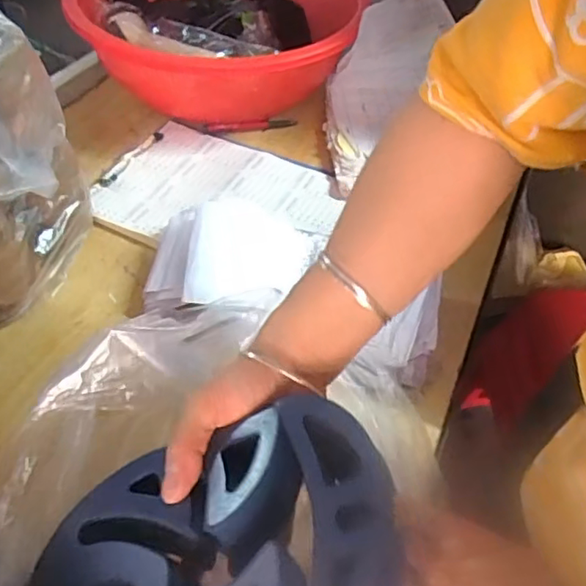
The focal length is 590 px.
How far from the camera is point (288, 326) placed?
14.15 inches

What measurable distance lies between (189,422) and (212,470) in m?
0.03

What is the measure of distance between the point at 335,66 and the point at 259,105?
0.373 feet

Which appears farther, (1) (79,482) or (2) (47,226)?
(2) (47,226)

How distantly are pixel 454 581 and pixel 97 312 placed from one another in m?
0.39

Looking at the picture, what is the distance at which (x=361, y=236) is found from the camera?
348 millimetres

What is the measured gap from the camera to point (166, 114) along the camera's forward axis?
77.8 centimetres

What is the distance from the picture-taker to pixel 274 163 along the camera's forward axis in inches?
29.15

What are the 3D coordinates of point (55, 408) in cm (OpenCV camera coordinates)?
(-15.2, 7.3, 37.8)

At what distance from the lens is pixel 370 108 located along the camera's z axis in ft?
2.69

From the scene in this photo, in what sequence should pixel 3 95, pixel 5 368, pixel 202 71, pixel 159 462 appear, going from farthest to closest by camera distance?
pixel 202 71
pixel 5 368
pixel 3 95
pixel 159 462

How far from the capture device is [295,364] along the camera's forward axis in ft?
1.15

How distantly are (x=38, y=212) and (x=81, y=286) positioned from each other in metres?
0.09

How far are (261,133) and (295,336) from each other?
51.4cm

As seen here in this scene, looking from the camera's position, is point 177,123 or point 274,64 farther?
point 177,123

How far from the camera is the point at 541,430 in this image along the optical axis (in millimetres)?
891

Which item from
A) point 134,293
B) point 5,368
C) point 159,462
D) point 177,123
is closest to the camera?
point 159,462

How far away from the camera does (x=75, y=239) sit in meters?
0.63

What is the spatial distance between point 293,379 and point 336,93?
0.59 meters

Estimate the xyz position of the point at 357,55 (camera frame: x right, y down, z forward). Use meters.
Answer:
(0.085, -0.312, 0.750)

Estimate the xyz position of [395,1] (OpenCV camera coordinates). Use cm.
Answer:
(13.3, -37.7, 73.3)

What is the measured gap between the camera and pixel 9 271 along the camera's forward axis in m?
0.52

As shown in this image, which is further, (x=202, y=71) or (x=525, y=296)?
(x=525, y=296)
